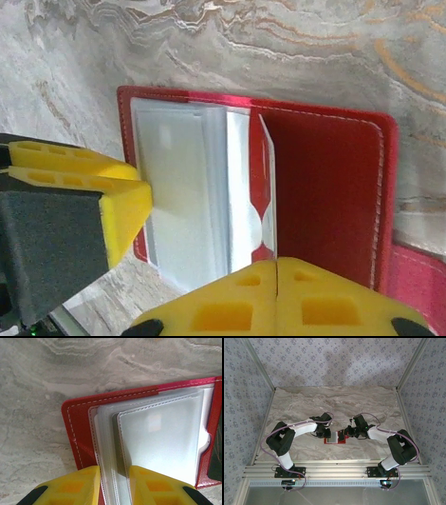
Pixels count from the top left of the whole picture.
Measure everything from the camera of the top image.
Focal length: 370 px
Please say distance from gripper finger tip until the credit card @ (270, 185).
1.7 inches
